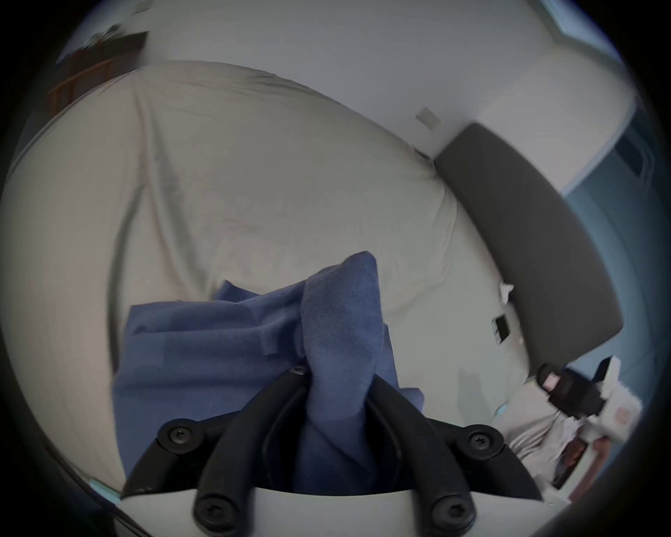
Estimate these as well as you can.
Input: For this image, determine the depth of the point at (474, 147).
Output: 90.2 centimeters.
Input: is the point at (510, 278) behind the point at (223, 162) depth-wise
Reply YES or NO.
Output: YES.
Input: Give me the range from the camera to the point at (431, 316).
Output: 30.2 centimeters.
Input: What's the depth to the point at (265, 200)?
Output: 24.5 centimeters.
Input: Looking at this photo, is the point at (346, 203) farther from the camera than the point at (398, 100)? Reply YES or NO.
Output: NO.
